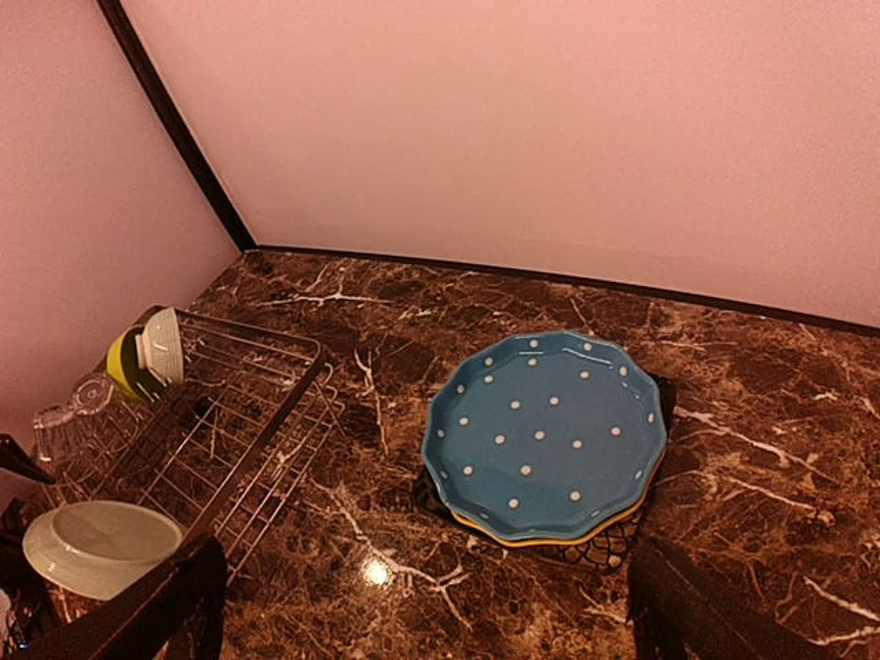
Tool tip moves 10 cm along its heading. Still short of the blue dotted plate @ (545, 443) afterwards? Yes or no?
Yes

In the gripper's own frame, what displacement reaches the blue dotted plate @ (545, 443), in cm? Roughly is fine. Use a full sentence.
The hand-frame displacement from the fingertips to the blue dotted plate @ (545, 443) is 9 cm to the right, 15 cm down and 23 cm forward.

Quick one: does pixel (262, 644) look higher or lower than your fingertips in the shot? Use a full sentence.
Pixel (262, 644) is lower in the shot.

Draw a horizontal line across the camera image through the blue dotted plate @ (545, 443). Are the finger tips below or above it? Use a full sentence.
The finger tips appear below the blue dotted plate @ (545, 443) in the camera image.

